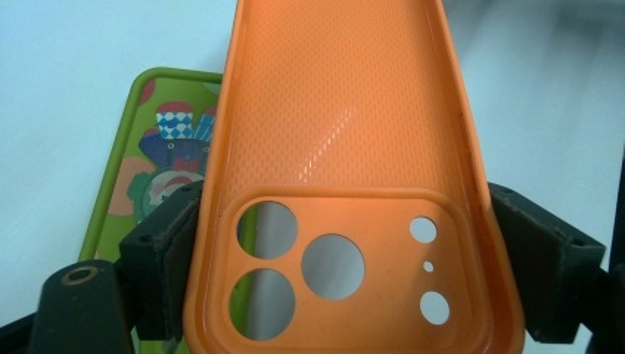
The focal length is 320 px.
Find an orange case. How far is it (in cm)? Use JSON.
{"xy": [345, 140], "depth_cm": 9.1}
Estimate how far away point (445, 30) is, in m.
0.10
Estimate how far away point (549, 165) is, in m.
0.20
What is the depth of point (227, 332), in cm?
6.9
